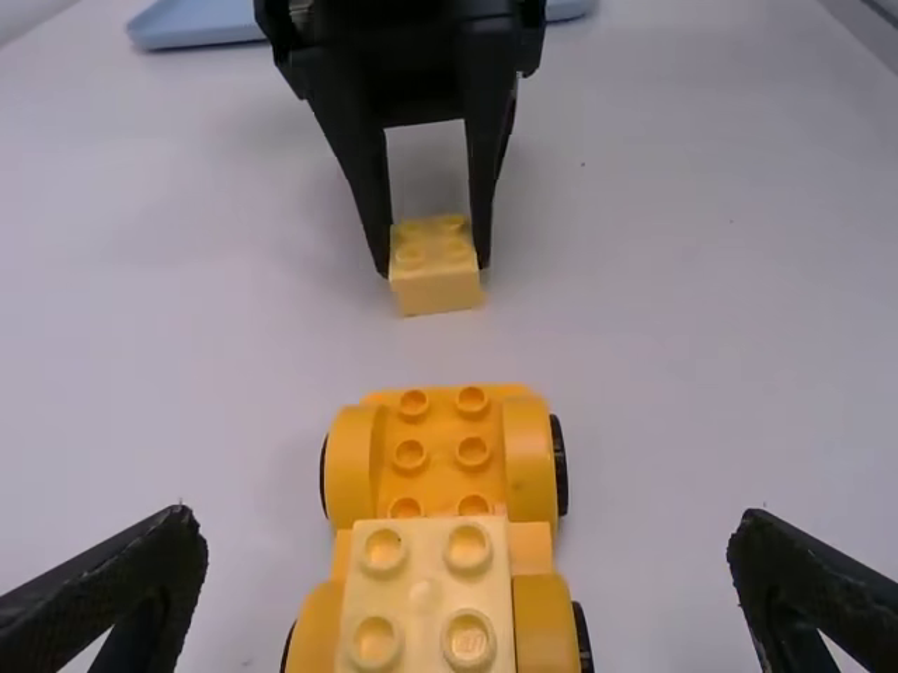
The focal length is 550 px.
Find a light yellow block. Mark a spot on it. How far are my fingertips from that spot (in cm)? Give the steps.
Where the fingertips would meet: pixel (463, 540), depth ≈ 9.5 cm
Light yellow block: pixel (428, 581), depth ≈ 10.3 cm
Ahead = object depth − fingertip depth = 10.3 − 9.5 = 0.8 cm
Right of the fingertips ≈ -0.7 cm
Down from the fingertips ≈ 1.1 cm
Straight-line distance = √(ahead² + right² + down²) = √(0.8² + (-0.7)² + 1.1²) = 1.5 cm
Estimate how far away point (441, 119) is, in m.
0.233
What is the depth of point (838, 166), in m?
0.247
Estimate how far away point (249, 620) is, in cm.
13.8
